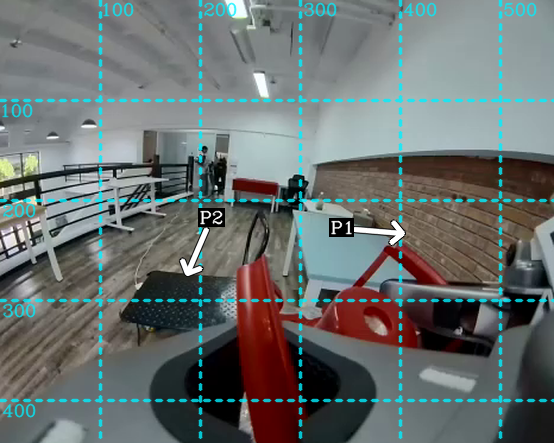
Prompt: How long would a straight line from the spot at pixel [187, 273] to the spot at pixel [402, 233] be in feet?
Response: 7 feet

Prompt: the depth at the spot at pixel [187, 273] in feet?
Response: 5 feet

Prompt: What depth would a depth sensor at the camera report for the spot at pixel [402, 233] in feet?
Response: 4 feet

